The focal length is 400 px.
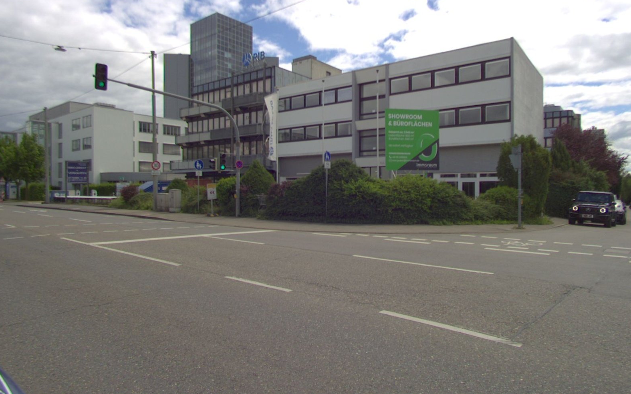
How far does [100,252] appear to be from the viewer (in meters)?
9.81

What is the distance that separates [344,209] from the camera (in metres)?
17.0

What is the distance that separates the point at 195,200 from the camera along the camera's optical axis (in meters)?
24.5

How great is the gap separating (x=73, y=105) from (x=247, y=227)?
78287mm

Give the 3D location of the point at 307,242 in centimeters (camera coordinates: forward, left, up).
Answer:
(1210, 24, -134)

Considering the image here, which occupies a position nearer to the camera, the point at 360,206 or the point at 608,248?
the point at 608,248

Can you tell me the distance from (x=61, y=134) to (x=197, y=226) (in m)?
74.1

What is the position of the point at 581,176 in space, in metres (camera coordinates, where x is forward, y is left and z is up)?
(31.35, -20.97, 1.60)

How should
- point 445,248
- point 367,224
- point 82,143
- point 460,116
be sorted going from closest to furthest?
point 445,248
point 367,224
point 460,116
point 82,143

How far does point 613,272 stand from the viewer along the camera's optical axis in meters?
7.55

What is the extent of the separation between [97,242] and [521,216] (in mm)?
18478

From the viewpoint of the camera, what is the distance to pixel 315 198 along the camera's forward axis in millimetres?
17777

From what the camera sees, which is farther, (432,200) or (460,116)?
(460,116)

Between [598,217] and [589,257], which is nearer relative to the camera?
[589,257]

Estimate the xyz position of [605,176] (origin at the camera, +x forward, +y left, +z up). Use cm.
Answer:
(3329, -2430, 170)

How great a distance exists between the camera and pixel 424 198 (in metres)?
16.9

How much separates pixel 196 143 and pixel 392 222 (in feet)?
141

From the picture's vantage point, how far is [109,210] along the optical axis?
32212 millimetres

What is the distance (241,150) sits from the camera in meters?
51.1

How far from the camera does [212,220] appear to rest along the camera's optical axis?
2111 cm

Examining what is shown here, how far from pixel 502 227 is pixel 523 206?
1.85 meters

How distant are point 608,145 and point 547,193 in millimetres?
24350

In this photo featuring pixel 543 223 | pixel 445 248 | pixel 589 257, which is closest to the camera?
pixel 589 257
